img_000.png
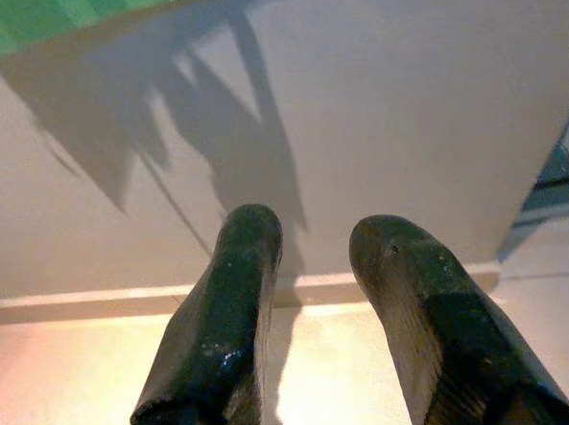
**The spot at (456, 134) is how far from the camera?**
17.2 inches.

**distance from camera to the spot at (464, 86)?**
15.2 inches.

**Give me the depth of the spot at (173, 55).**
14.5 inches.

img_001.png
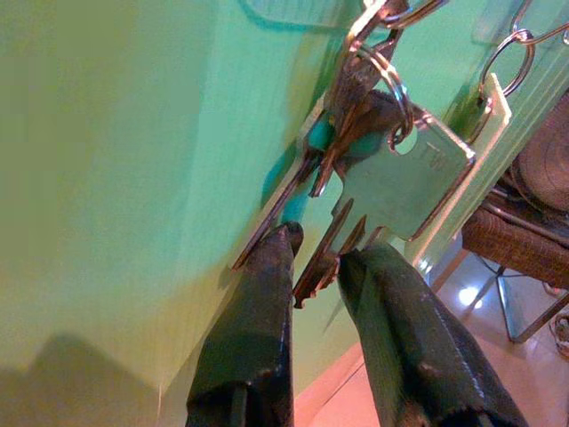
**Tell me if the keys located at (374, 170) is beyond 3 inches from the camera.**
Yes.

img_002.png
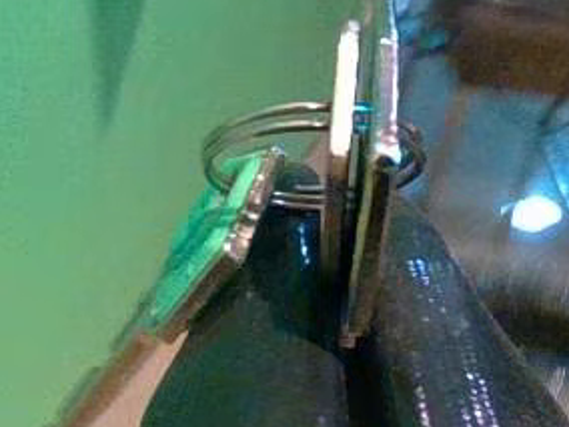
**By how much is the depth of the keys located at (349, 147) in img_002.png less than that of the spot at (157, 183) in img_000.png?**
17.9 inches.

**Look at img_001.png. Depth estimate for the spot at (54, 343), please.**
2.9 inches.

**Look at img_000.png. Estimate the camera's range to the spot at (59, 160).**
19.6 inches.

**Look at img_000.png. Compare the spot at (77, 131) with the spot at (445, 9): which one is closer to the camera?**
The spot at (445, 9).

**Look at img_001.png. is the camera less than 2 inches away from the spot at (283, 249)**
No.

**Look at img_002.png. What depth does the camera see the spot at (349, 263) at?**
2.9 inches.

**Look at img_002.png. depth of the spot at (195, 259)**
3.1 inches.

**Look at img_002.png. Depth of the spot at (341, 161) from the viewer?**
2.9 inches.

